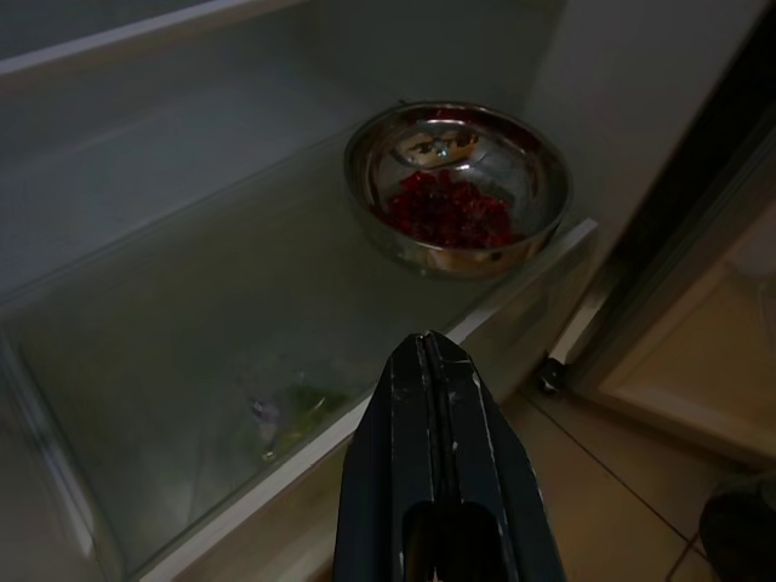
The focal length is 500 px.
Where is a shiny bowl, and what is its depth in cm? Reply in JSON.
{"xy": [475, 142], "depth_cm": 42.5}
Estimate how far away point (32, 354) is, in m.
0.392
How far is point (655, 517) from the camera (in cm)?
63.7
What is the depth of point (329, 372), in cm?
53.1
